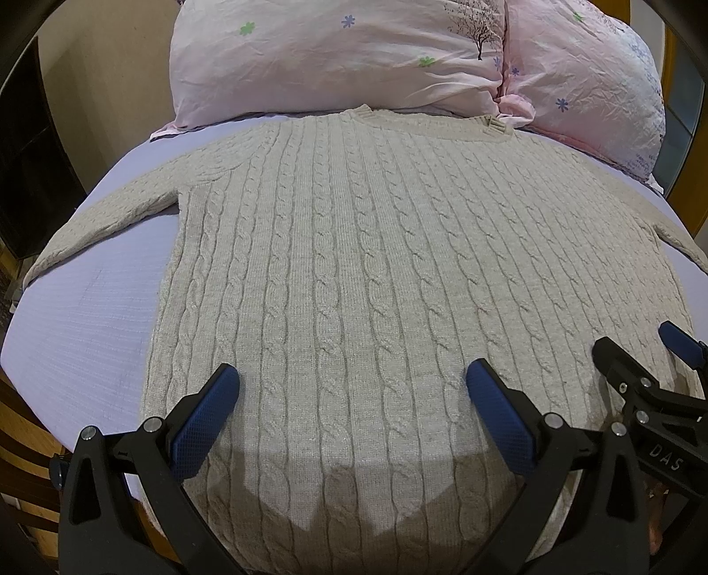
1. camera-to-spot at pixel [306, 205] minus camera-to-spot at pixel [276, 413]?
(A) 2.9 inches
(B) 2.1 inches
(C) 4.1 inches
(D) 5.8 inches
(A) 2.9 inches
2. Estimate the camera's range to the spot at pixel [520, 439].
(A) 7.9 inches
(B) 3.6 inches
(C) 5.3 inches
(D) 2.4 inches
(D) 2.4 inches
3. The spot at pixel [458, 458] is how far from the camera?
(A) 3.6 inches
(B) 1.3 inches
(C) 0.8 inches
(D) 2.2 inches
(A) 3.6 inches
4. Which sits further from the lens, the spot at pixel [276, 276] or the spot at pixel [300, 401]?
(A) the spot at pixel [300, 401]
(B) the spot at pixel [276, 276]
(B) the spot at pixel [276, 276]
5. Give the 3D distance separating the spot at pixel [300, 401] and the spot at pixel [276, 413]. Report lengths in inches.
0.5 inches
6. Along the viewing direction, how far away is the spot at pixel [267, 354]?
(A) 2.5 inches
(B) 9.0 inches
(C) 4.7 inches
(C) 4.7 inches
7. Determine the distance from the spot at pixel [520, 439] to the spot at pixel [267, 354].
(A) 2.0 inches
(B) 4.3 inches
(B) 4.3 inches
